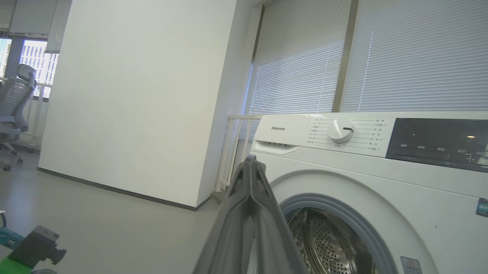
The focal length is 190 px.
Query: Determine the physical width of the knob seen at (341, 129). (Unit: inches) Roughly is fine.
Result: 2 in
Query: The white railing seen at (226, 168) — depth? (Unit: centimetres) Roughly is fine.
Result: Roughly 179 cm from the viewpoint.
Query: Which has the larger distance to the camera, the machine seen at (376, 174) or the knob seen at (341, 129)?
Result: My answer is the knob.
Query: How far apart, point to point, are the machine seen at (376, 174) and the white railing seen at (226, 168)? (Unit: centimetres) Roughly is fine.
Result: About 153 cm apart.
